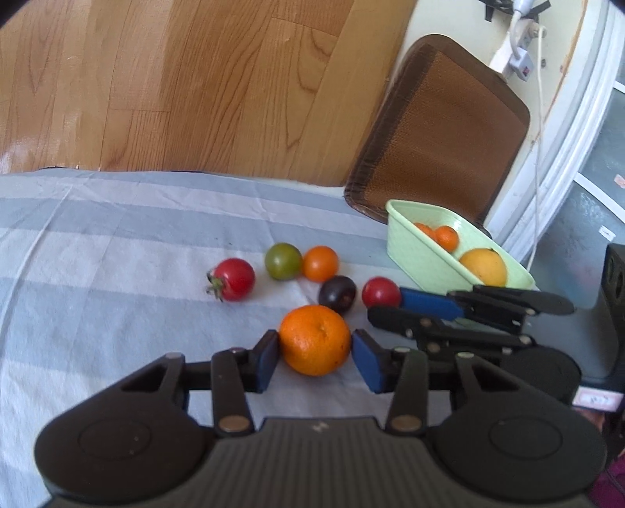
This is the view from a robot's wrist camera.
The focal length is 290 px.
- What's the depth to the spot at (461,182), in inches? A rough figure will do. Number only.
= 20
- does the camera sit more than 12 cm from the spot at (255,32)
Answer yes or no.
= Yes.
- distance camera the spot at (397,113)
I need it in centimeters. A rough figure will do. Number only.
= 37
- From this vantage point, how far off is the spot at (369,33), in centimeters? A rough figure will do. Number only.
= 29
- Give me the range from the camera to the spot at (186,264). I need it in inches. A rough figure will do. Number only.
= 8
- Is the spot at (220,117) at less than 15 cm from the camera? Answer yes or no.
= No.
